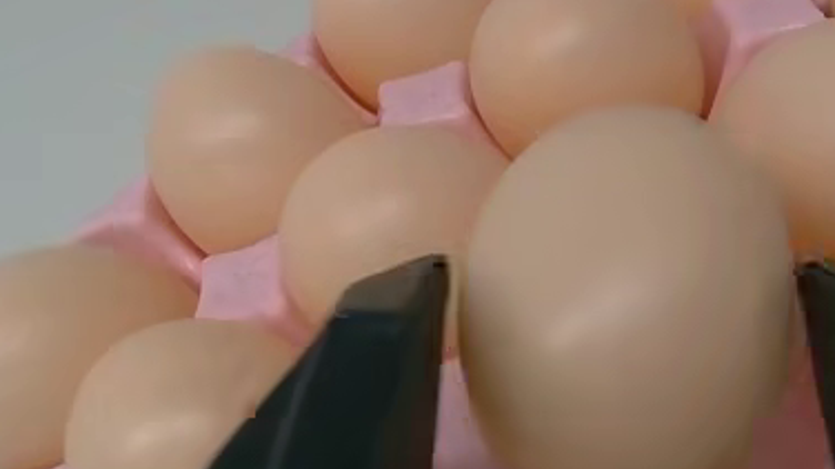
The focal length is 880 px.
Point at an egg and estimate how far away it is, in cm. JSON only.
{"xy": [622, 310], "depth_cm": 8.9}
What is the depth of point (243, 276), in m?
0.137
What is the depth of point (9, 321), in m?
0.131
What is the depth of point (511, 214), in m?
0.103
